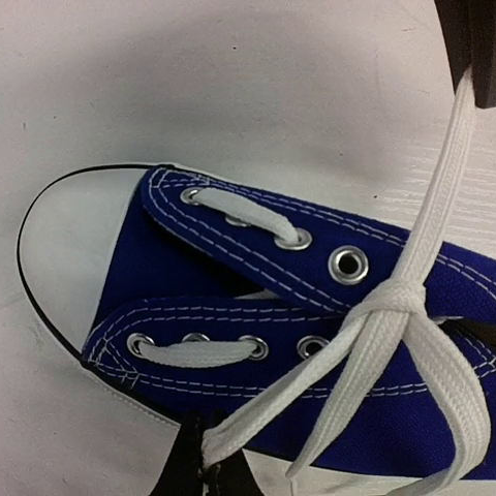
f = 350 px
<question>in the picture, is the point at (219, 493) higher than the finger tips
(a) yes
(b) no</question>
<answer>b</answer>
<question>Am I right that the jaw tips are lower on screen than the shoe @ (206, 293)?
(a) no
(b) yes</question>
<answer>b</answer>
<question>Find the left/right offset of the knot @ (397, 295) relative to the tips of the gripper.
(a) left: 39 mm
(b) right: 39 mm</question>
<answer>b</answer>
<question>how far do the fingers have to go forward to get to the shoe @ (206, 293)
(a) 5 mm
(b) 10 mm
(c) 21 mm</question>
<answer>c</answer>
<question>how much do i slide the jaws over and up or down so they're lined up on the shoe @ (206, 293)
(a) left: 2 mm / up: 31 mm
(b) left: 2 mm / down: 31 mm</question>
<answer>a</answer>
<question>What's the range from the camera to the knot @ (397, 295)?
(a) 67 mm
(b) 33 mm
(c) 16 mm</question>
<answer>a</answer>
